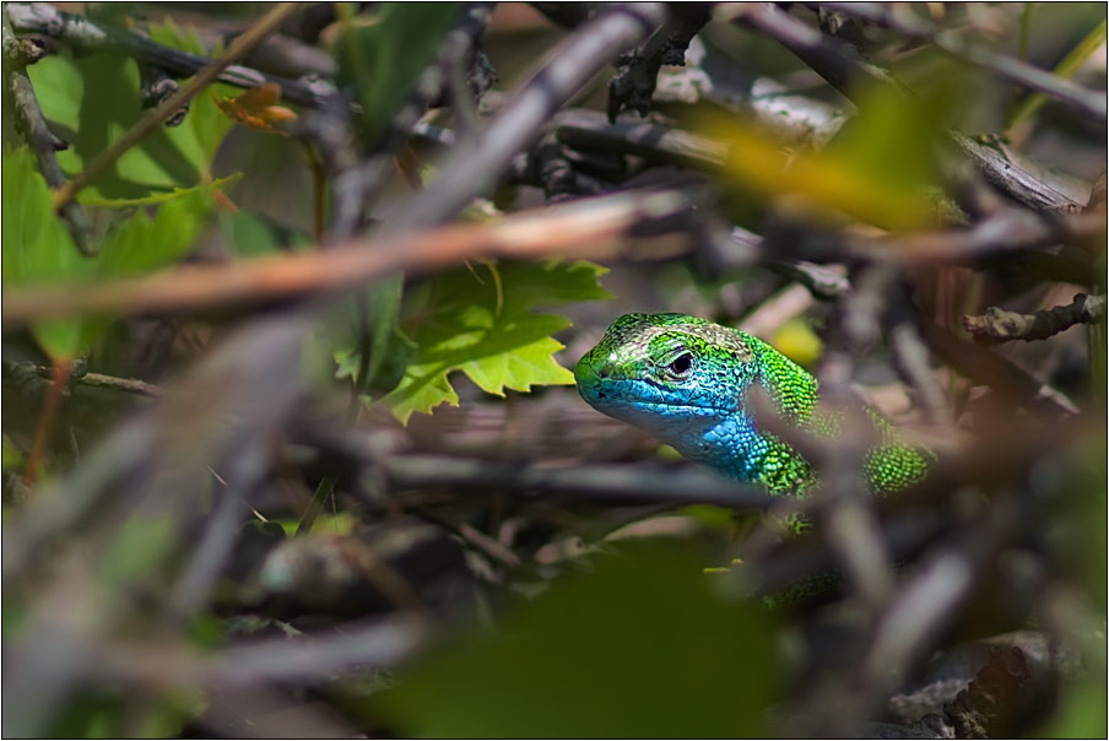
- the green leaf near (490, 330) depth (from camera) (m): 0.27
